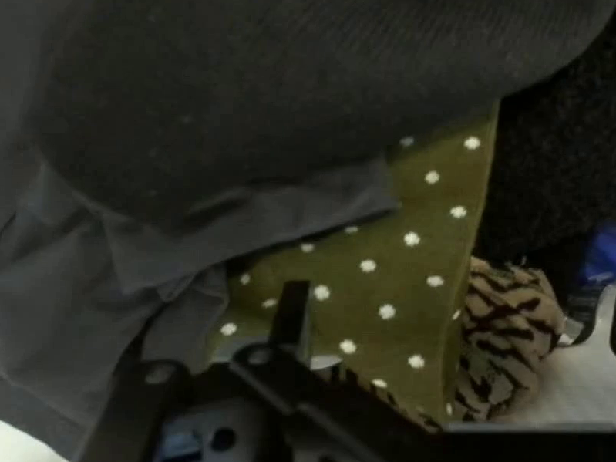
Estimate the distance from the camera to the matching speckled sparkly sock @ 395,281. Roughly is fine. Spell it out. One hundred sixty-one millimetres
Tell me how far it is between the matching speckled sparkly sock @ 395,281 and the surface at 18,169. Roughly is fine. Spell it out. One hundred forty-one millimetres
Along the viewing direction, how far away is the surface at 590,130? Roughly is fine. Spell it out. One hundred fifty-four millimetres
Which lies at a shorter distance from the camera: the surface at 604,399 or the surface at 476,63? The surface at 476,63
